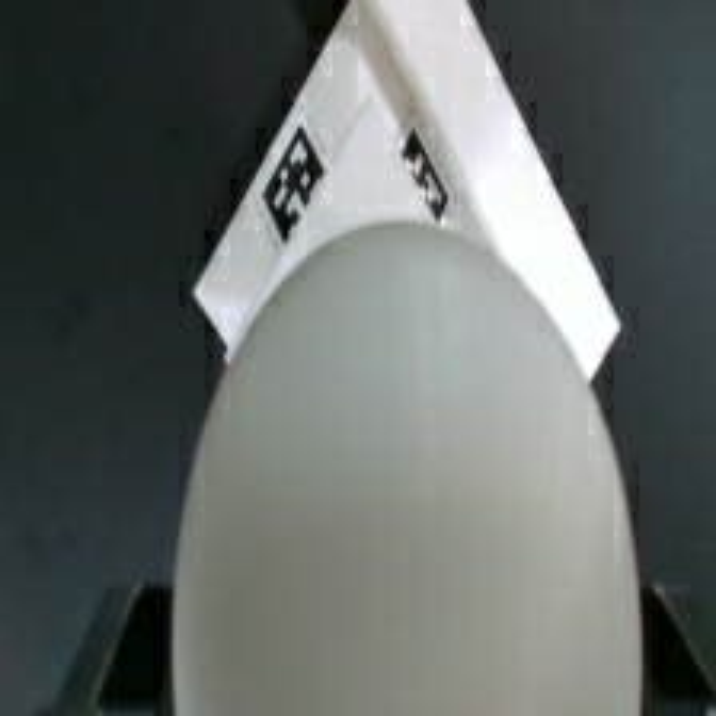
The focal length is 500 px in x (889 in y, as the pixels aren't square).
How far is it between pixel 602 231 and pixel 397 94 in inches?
3.53

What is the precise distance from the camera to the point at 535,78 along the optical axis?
0.628 feet

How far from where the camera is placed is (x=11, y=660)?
21.1 cm

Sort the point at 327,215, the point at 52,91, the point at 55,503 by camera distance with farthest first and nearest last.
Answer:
the point at 55,503
the point at 52,91
the point at 327,215

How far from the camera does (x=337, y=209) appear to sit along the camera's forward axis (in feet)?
0.435

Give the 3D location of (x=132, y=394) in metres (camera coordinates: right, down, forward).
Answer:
(-0.090, 0.009, 0.198)

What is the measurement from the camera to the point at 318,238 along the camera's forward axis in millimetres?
133

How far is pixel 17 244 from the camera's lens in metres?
0.188

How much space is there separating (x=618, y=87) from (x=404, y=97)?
0.279 feet

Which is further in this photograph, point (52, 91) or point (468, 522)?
point (52, 91)

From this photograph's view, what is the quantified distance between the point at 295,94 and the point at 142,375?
8.6 centimetres

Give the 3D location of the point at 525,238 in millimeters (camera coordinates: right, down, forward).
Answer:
(55, -22, 170)

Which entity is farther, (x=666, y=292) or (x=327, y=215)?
(x=666, y=292)

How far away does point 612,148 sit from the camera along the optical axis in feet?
0.646

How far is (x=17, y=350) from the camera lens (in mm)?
193

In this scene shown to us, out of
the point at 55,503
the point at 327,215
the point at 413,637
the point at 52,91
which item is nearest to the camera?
the point at 413,637

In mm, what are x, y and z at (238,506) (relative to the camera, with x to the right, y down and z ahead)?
(-16, 11, 66)

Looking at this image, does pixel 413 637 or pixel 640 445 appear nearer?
pixel 413 637

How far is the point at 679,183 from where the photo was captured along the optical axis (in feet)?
0.658

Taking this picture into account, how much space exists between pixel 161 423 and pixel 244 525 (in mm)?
150

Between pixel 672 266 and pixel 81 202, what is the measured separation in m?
0.230

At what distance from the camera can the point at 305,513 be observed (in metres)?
0.064
